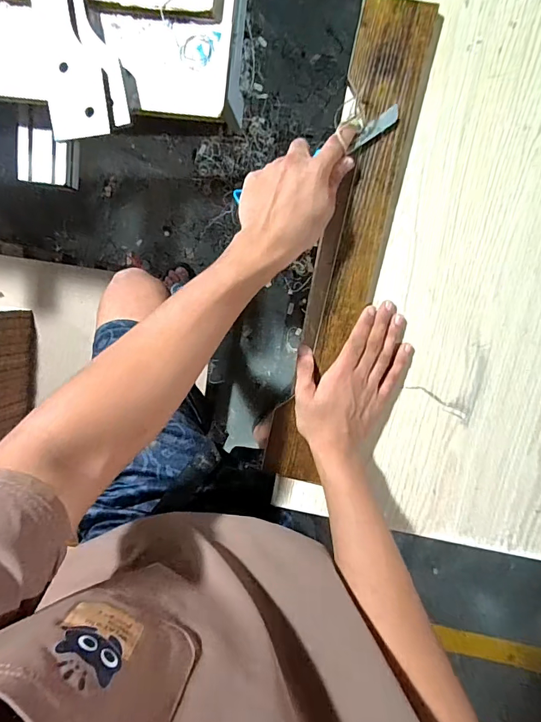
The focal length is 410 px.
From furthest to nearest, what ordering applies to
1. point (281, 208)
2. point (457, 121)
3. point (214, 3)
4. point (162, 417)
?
point (214, 3)
point (457, 121)
point (281, 208)
point (162, 417)

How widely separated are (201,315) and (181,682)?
0.27m

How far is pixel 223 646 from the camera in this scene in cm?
28.3

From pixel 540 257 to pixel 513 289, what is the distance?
4.6 centimetres

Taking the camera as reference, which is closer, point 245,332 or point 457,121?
point 457,121

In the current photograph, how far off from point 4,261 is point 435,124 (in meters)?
1.34

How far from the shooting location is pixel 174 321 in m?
0.37

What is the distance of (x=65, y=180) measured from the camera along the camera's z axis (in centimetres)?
67.1

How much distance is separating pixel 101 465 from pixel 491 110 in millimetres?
549

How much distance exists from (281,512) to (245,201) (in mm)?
400

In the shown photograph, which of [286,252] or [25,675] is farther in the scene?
[286,252]

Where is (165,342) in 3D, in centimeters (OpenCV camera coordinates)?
(-9.4, -1.6, 36.6)

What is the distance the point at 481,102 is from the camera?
463 mm

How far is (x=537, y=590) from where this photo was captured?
4.649 ft

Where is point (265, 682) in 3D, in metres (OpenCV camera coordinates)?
(-0.003, 0.201, 0.258)

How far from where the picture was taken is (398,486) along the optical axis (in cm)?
54.1

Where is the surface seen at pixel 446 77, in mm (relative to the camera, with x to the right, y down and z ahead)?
(196, -317, 458)

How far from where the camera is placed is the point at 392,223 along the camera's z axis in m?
0.49

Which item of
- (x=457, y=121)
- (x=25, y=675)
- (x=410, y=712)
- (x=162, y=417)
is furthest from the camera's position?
(x=457, y=121)

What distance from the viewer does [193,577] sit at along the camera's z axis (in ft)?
1.26

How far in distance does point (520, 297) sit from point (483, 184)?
0.458ft

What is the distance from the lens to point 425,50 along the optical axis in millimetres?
449

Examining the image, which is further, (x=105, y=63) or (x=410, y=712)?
(x=105, y=63)
